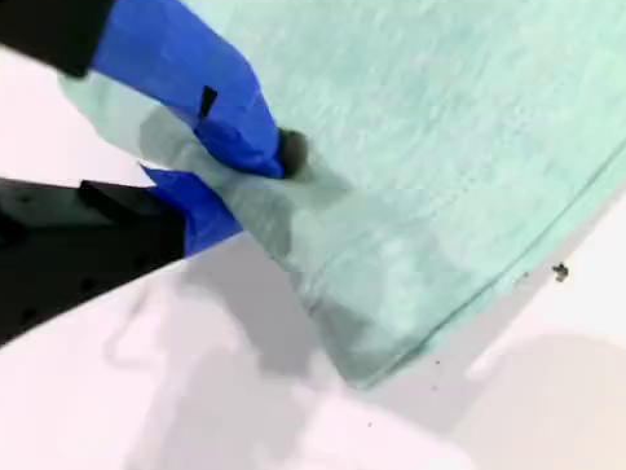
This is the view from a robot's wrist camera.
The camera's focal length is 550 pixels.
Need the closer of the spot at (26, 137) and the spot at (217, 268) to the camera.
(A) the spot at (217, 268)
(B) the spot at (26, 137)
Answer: (A)
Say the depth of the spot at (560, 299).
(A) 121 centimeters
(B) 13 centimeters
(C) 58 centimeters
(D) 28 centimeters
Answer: (B)
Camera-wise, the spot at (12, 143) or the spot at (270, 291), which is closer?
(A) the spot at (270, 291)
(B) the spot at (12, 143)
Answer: (A)
